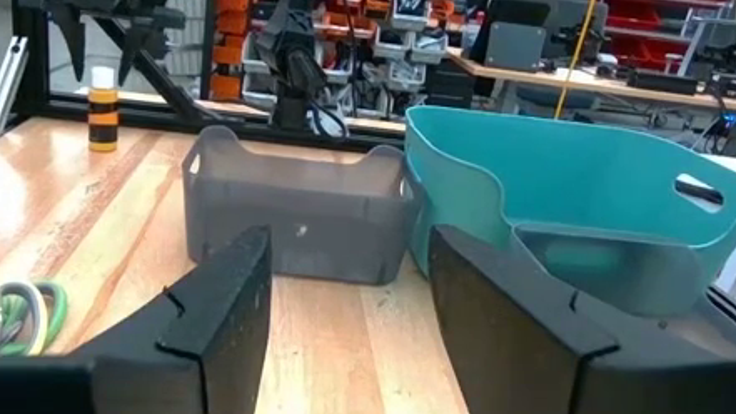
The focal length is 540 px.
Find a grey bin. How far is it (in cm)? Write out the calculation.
Pixel: (336, 209)
Edges: (184, 191), (413, 220)
Apparent size = √((413 − 184)² + (220 − 191)²) = 231 px
True size ≈ 18.0 cm
Distance from the camera = focal length × true size / apparent size = 540 × 18.0 / 231 = 42.1 cm
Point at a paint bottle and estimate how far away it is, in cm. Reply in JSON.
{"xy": [102, 97], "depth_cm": 65.2}
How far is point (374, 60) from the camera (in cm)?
239.5
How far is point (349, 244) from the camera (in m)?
0.432
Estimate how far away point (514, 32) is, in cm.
220.9
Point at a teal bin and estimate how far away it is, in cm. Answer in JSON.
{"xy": [566, 181], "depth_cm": 60.9}
